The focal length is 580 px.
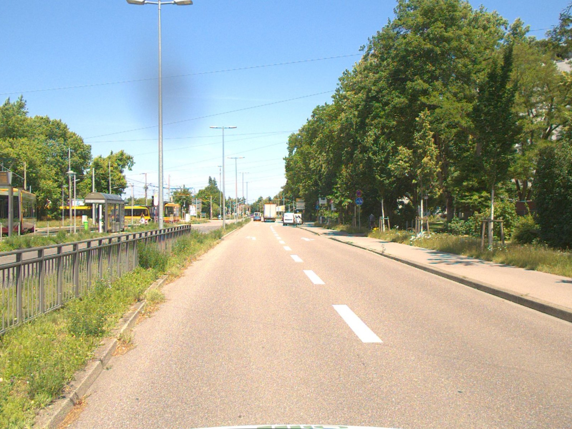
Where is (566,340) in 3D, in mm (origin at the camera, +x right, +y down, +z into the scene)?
(3560, 1524, 7432)

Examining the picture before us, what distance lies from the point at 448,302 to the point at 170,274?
631cm

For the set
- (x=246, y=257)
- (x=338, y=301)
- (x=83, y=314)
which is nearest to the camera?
(x=83, y=314)

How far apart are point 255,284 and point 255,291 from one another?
1164mm

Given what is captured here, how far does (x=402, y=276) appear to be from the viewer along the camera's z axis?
47.8 feet

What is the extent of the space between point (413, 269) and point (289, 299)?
23.5 ft

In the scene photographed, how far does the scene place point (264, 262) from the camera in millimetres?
18284

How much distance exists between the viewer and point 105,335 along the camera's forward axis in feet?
21.6

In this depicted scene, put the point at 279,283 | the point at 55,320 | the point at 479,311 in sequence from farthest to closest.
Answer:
the point at 279,283 → the point at 479,311 → the point at 55,320

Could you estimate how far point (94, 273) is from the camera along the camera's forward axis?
387 inches

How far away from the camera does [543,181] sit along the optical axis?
940 inches

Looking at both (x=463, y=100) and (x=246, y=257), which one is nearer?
(x=246, y=257)

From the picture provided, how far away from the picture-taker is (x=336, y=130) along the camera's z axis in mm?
62684

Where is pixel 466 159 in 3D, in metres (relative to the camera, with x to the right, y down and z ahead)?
(11.75, -3.44, 37.98)

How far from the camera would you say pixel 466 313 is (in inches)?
372

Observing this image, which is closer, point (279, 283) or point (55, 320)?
point (55, 320)

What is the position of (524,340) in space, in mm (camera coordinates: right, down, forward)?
(3033, 1520, 7421)

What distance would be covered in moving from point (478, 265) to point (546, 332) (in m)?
8.84

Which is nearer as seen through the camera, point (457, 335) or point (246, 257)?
point (457, 335)

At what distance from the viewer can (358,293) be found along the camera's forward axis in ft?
37.3

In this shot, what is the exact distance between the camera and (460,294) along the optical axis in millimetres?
11638

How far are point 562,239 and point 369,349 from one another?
1878 centimetres

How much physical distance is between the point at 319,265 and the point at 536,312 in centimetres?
825
